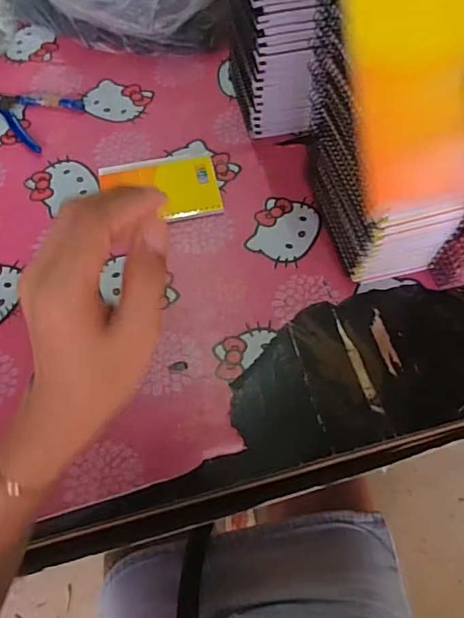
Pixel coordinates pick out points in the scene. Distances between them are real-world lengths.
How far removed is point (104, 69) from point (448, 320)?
541 mm

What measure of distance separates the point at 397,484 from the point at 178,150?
102.8 centimetres

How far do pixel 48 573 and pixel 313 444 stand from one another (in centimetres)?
105.6

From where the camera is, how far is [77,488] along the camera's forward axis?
0.445m

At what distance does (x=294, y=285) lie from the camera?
52.8cm

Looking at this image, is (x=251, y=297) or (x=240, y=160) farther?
(x=240, y=160)

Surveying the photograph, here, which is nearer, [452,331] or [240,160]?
[452,331]

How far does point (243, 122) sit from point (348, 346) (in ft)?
1.034

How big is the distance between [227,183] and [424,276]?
0.240 meters

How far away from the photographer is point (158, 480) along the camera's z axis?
0.448m

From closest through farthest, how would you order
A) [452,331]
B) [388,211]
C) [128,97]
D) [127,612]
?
1. [388,211]
2. [452,331]
3. [127,612]
4. [128,97]

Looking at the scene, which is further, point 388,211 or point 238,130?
point 238,130

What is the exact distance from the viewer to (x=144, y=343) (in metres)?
0.273

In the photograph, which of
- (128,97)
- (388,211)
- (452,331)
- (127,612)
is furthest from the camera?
(128,97)

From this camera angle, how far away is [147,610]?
1.856 ft

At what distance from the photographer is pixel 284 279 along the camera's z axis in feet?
1.747

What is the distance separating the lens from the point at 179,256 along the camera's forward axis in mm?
543

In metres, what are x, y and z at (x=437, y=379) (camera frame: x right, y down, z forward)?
(0.191, 0.064, 0.479)

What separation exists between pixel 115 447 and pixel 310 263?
0.264 metres

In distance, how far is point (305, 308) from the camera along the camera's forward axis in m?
0.517

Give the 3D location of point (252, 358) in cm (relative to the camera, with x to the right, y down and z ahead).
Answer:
(2.0, 4.6, 49.4)

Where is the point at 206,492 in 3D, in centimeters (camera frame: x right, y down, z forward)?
(-2.1, 15.7, 45.2)

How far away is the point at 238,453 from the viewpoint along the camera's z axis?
1.500 ft
